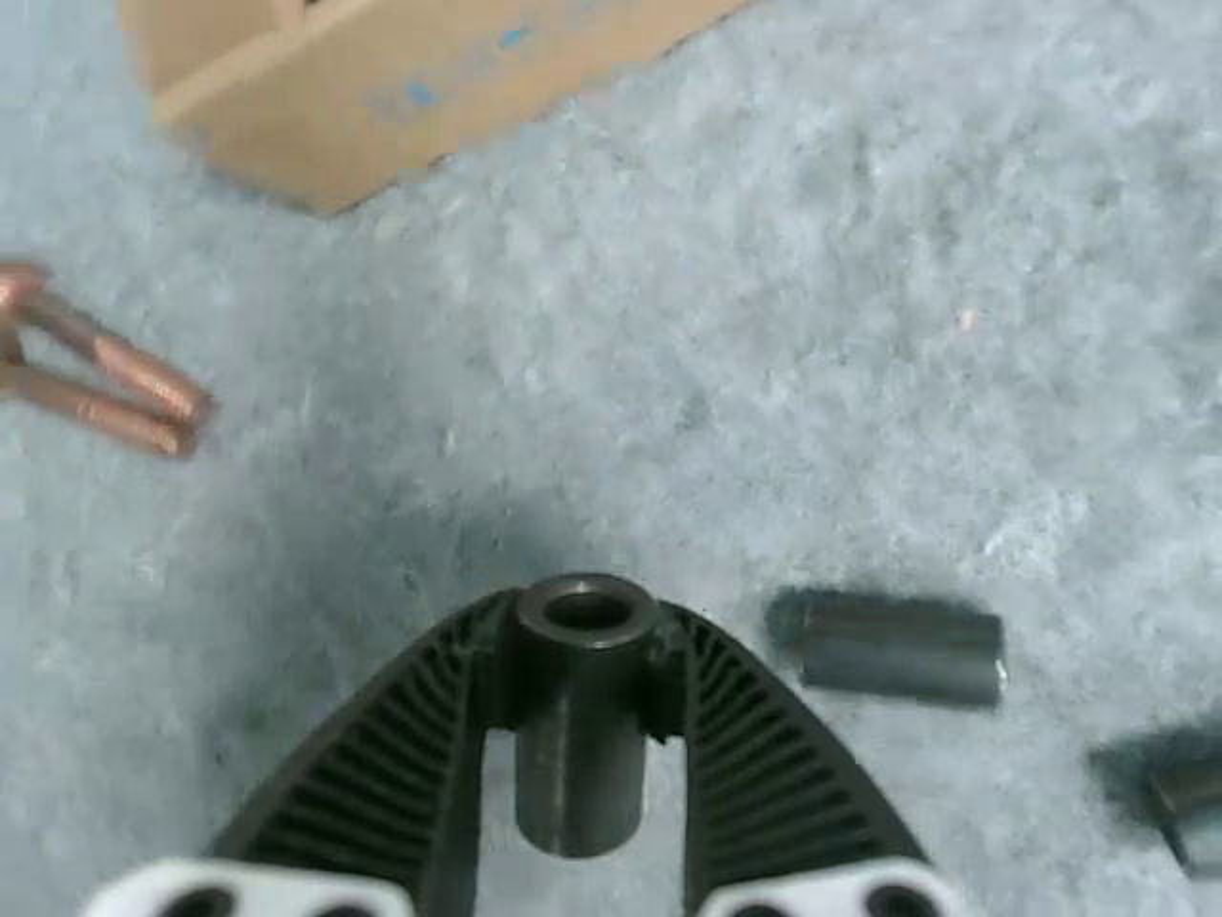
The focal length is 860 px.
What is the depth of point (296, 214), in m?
0.210
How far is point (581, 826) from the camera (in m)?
0.115
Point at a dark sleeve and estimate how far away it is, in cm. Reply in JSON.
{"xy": [579, 755], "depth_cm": 11.1}
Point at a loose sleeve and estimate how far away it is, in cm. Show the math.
Position in the image: (888, 648)
Endpoints: (804, 636), (1003, 658)
Size in pixels = sqrt((1003 - 804)^2 + (658 - 636)^2) = 200 px
Physical size: about 3.3 cm
Distance from the camera = focal length * physical size / size in pixels = 860 * 3.3 / 200 = 14.2 cm
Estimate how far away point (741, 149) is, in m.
0.177
